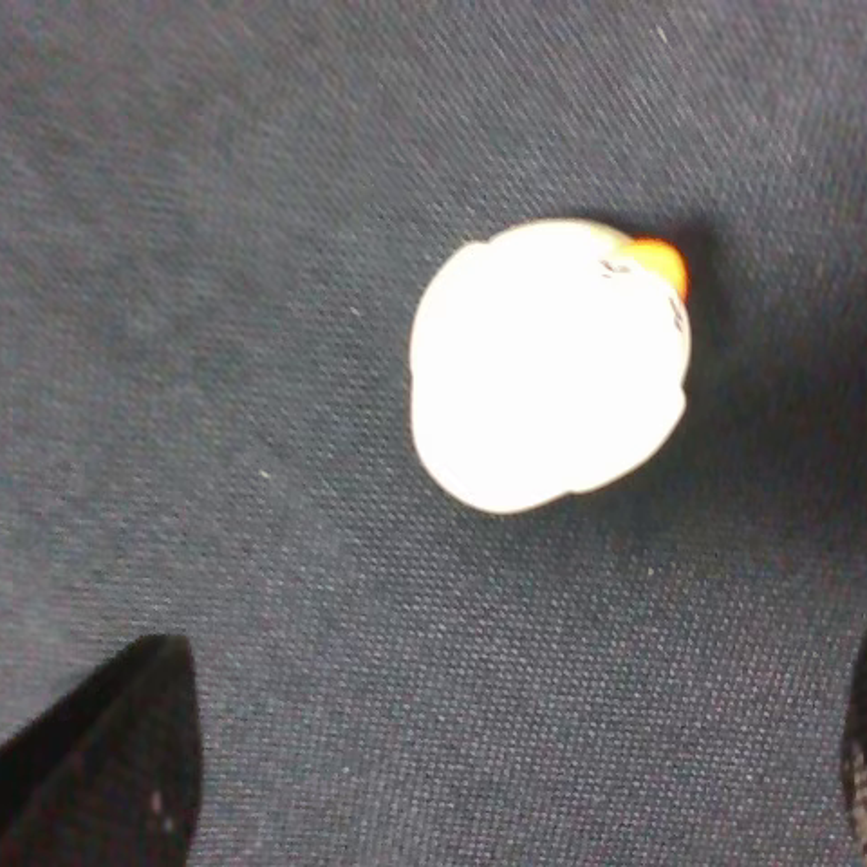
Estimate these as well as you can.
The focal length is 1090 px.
- gripper advance to level with the duck: 5cm.
- Vertical direction from the tool axis to the duck in wrist view: Up.
